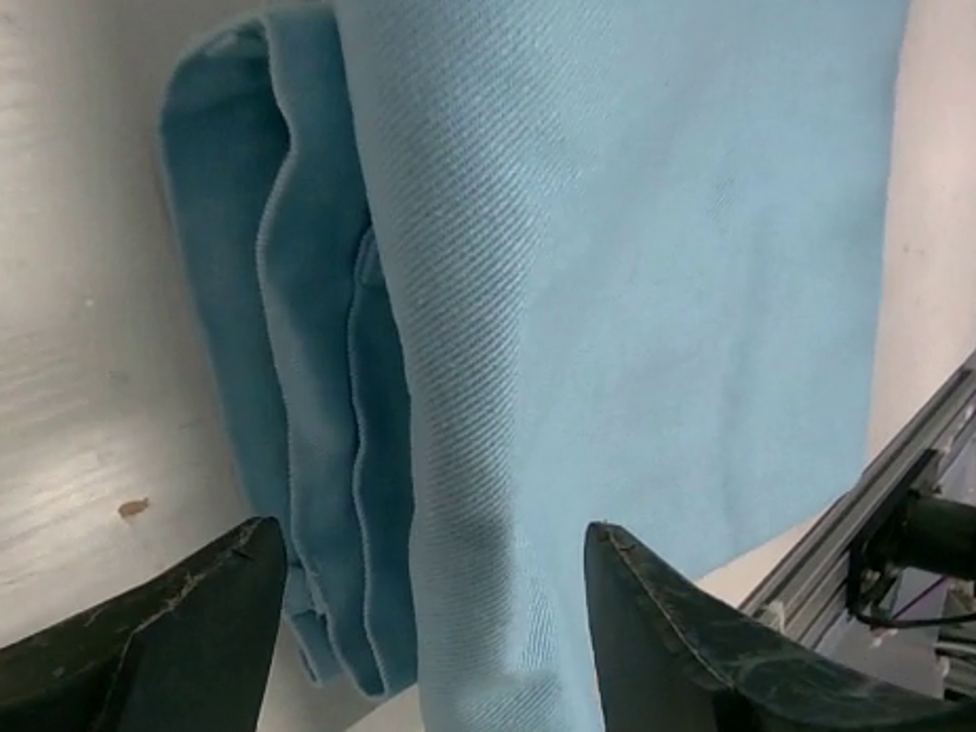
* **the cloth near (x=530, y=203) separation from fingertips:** 6.1 cm
